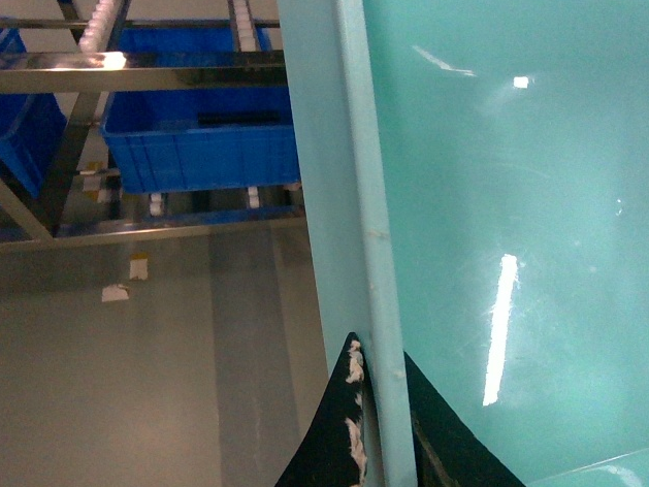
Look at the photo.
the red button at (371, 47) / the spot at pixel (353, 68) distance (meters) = Not in this picture.
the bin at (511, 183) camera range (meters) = 0.177
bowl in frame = No.
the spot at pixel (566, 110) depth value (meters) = 0.182
